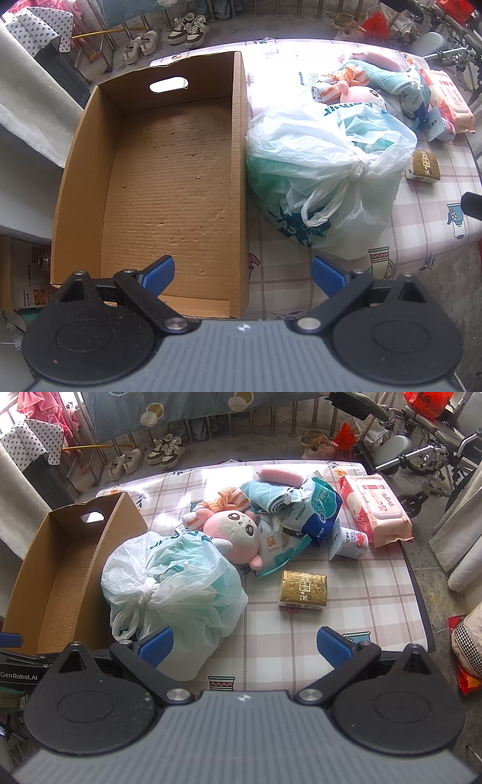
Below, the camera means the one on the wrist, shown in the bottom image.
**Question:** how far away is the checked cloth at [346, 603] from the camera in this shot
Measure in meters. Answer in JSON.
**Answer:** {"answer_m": 0.358}

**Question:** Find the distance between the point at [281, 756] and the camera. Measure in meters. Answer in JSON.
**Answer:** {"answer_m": 0.035}

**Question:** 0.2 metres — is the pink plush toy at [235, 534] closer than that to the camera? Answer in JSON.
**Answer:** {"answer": false}

